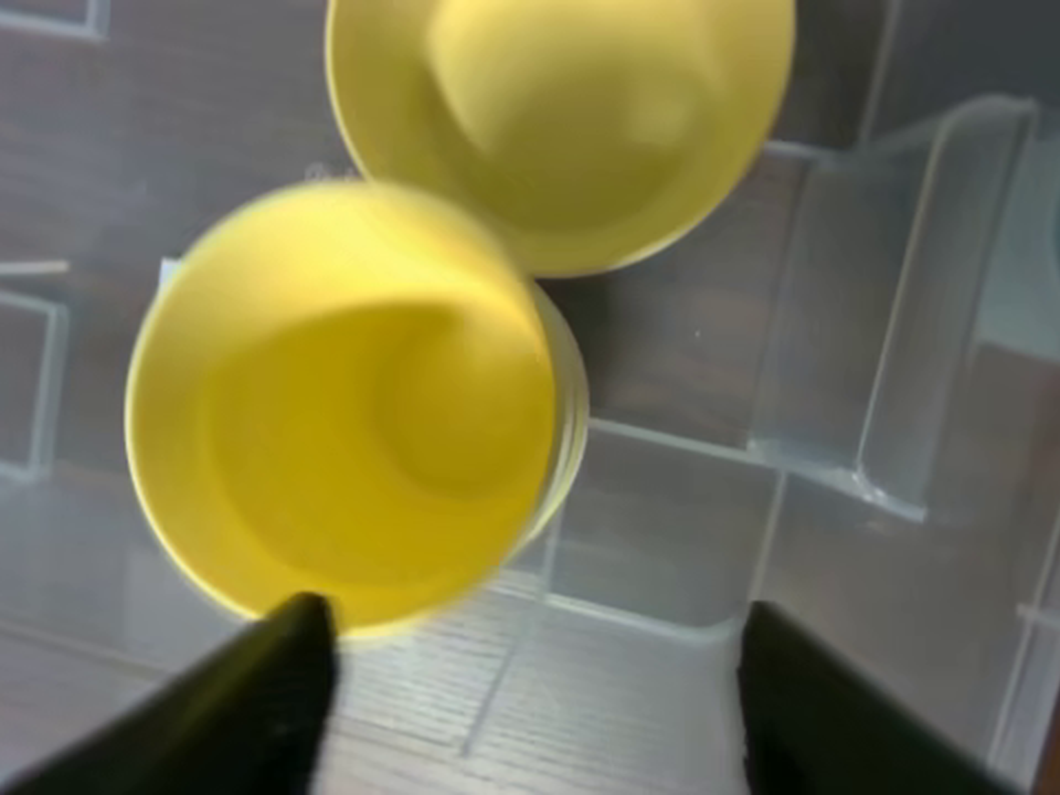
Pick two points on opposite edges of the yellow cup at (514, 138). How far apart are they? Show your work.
True size ≈ 10.7 cm
Endpoints: (345, 138), (765, 138)
Size in the image = 765 − 345 = 420 px
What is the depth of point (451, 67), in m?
0.207
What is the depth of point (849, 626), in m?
0.252
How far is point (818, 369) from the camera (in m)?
0.246
